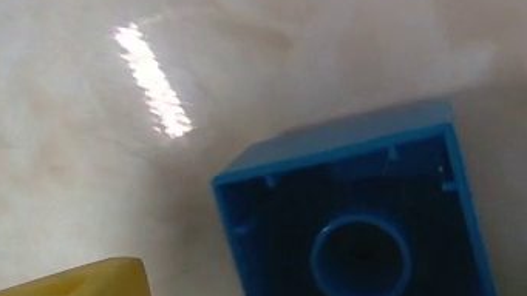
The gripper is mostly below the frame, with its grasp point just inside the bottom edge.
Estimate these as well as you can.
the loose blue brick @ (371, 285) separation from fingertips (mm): 12
